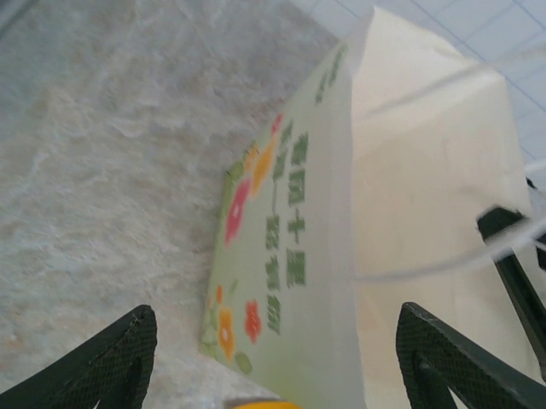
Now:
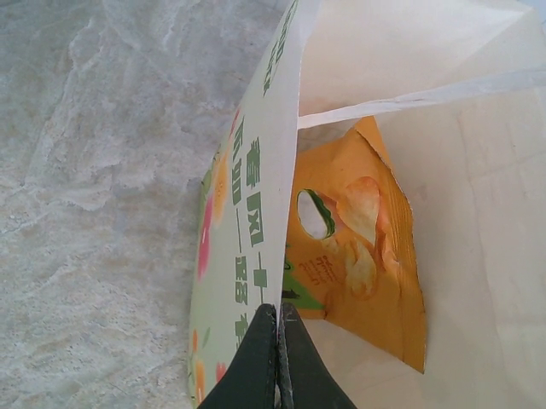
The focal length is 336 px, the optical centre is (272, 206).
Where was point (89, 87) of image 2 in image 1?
[145, 39]
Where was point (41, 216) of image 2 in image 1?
[88, 131]
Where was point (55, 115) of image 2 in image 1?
[114, 54]
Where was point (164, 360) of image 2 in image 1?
[164, 272]
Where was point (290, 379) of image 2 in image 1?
on the gripper
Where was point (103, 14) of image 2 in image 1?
out of view
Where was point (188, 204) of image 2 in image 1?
[208, 153]
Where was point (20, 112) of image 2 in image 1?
[86, 44]
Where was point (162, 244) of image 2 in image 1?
[181, 179]
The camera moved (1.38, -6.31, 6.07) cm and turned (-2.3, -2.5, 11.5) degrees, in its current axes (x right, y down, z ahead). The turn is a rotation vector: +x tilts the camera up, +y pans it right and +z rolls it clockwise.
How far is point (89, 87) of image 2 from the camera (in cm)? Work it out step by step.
Same point in image 1: (145, 39)
Lens distortion: small
Corrected for the turn = (145, 39) rotated by (2.3, 2.5, -11.5) degrees = (127, 53)
Parallax in x = 127 - 89 = 38 px
Pixels from centre = 127 - 272 = -145 px
Depth = (focal length × move right - pixels from centre × move ahead) / parallax = (336 × 1.38 - (-145) × 6.07) / 38 = (463.68 - (-880.15)) / 38 = 1343.83 / 38 = 35.4 cm
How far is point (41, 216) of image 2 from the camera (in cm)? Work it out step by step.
Same point in image 1: (88, 131)
Lens distortion: small
Corrected for the turn = (88, 131) rotated by (2.3, 2.5, -11.5) degrees = (93, 155)
Parallax in y = 155 - 216 = -61 px
Pixels from centre = 155 - 206 = -51 px
Depth = (focal length × move down - pixels from centre × move ahead) / parallax = (336 × (-6.31) - (-51) × 6.07) / (-61) = (-2120.16 - (-309.57)) / (-61) = -1810.59 / (-61) = 29.7 cm
